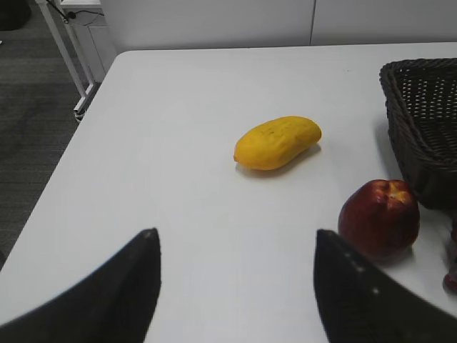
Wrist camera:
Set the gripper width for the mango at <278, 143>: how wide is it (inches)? 2.4 inches
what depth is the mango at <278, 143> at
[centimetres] 43.8 centimetres
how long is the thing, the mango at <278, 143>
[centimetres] 11.9 centimetres
